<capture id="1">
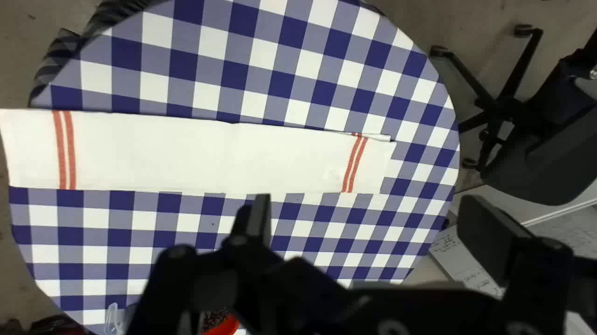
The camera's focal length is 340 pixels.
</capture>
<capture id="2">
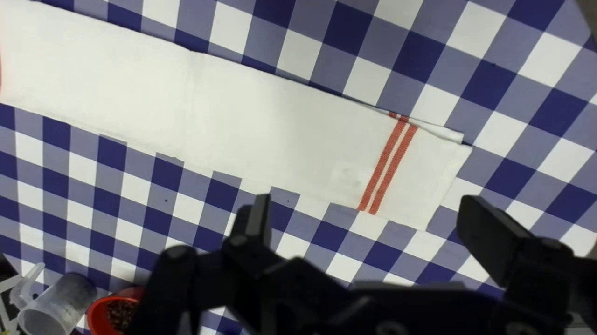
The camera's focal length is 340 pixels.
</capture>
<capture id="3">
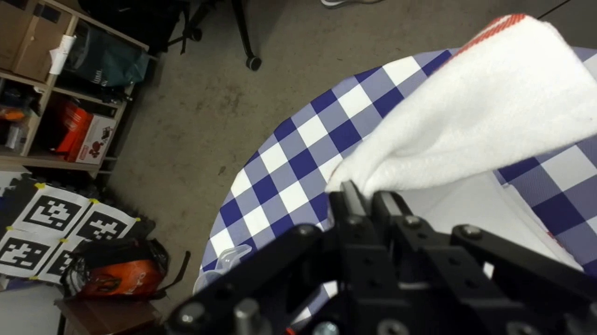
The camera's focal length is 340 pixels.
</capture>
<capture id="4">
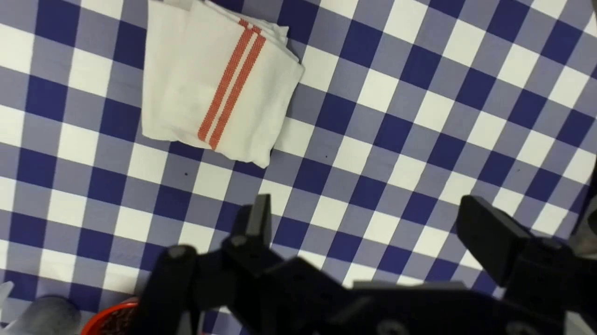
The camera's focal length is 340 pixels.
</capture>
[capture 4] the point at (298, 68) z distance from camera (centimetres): 40.3
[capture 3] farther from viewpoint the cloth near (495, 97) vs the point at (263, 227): point at (263, 227)
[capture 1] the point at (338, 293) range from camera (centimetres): 8.5
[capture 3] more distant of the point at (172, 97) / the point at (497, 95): point at (172, 97)
